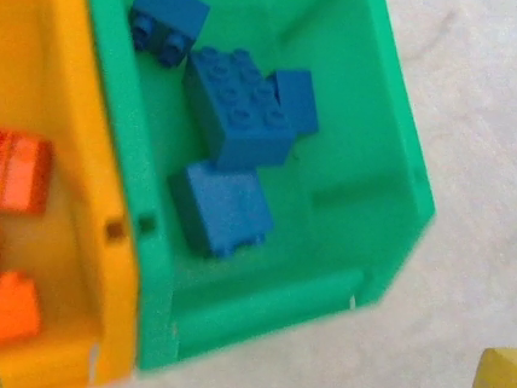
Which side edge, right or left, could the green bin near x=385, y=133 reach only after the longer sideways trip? Left
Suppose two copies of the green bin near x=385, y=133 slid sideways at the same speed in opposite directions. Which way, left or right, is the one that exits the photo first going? Right
